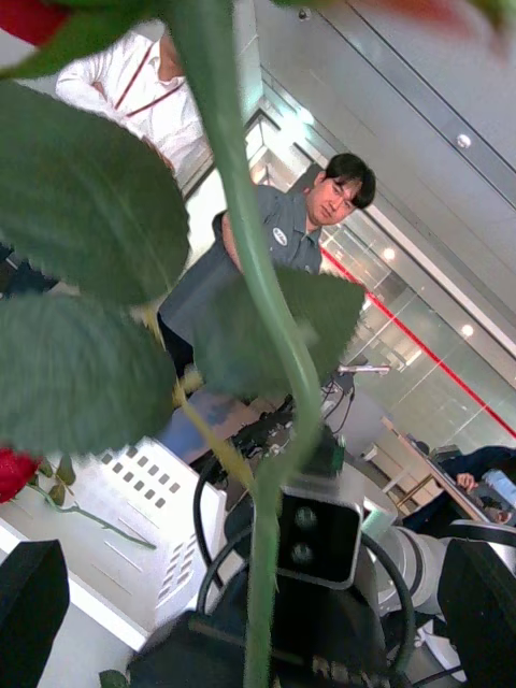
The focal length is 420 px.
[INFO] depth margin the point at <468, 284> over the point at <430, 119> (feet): 4.0
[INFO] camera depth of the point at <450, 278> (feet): 14.4
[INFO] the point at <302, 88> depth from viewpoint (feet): 13.7
